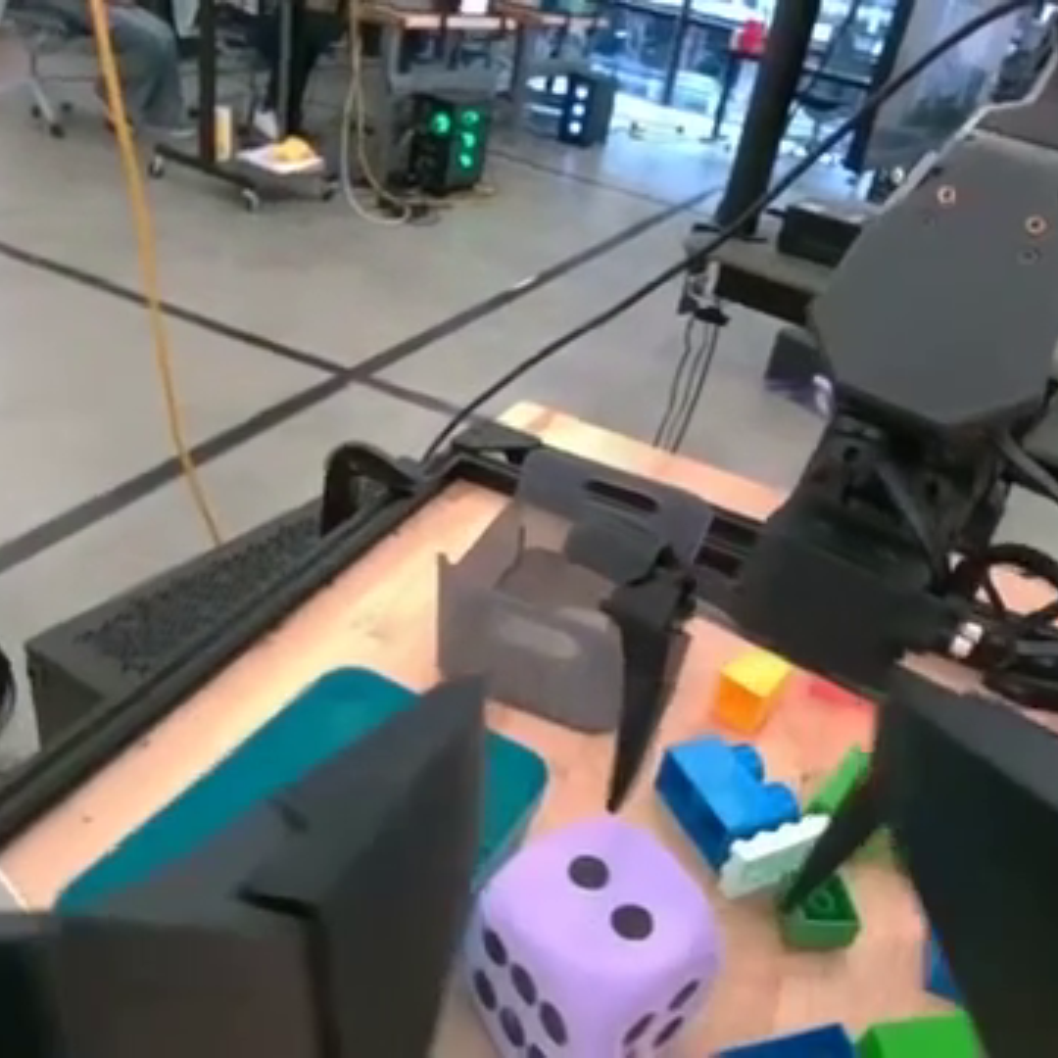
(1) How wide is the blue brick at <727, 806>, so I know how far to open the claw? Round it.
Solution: ~2 in
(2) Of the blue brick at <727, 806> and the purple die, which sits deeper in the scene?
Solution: The blue brick
